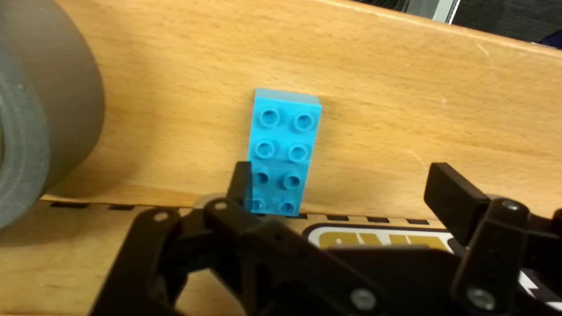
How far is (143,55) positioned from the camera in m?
0.147

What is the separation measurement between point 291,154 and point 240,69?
4.7 cm

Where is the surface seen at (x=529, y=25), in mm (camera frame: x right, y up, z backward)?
(818, 446, -1070)

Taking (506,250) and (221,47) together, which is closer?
(506,250)

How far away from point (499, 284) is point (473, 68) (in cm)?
12.3

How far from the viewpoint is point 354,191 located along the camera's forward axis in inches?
7.37

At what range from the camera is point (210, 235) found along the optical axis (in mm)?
112

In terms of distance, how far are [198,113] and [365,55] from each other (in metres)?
0.086

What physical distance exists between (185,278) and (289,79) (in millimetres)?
99

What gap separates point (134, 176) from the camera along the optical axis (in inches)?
6.82

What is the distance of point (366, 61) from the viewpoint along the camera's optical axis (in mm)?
154

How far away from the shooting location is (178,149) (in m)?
0.169

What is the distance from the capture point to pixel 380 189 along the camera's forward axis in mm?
188

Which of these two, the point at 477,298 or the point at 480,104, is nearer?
the point at 477,298

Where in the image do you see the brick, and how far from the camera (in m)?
(285, 149), 0.152 m

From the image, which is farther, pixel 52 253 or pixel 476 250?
pixel 52 253

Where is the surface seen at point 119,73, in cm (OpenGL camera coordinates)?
(-7.6, 4.0, -14.9)

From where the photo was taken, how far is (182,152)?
0.169m
